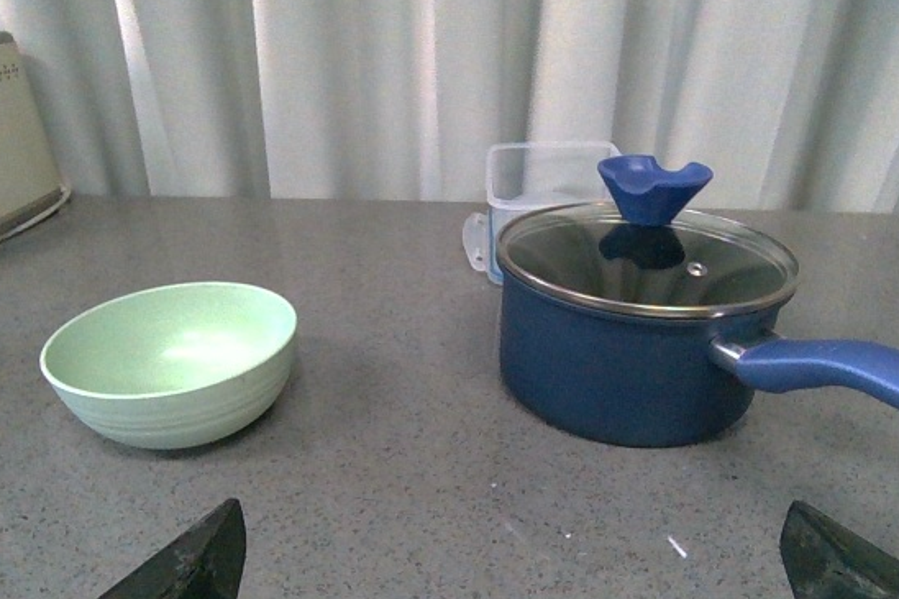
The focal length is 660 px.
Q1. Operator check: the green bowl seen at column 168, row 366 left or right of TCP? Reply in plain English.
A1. Hmm, left.

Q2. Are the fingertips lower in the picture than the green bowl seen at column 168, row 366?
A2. Yes.

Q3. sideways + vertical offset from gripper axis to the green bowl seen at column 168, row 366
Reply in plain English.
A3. Move 18.9 cm to the left and 13.9 cm down.

